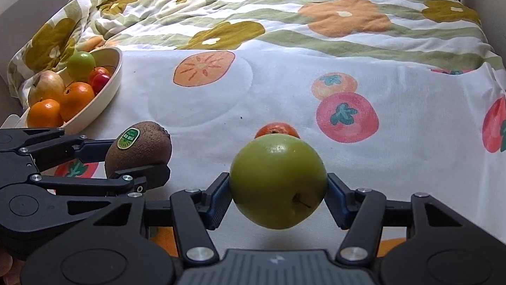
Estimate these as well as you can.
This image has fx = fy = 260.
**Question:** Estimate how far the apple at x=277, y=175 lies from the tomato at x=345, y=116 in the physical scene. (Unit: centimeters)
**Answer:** 13.8

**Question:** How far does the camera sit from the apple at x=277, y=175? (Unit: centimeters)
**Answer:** 11.3

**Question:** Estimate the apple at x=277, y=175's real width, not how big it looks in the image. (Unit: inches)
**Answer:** 1.8

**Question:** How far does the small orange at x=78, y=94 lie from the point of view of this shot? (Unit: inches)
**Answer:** 9.9

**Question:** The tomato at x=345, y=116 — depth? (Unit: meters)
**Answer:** 0.233

